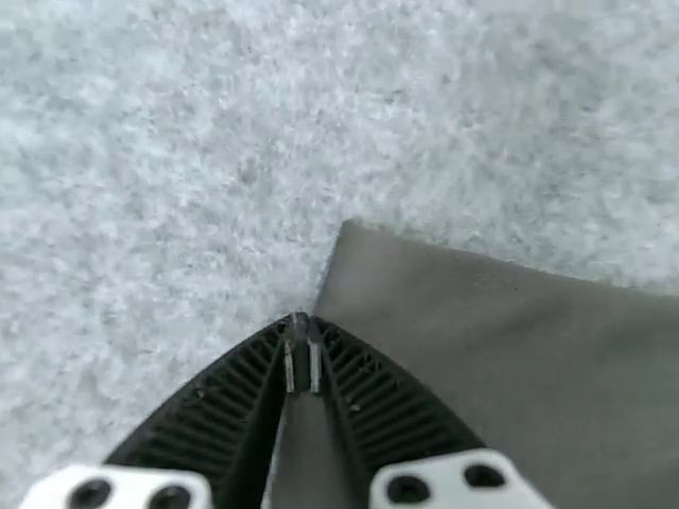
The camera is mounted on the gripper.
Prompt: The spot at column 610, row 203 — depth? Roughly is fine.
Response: 13 centimetres

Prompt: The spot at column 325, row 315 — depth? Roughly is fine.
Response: 12 centimetres

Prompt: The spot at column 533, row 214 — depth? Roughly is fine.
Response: 12 centimetres

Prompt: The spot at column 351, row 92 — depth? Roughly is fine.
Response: 12 centimetres

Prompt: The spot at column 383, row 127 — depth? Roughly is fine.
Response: 12 centimetres

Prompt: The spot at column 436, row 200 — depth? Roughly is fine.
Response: 12 centimetres

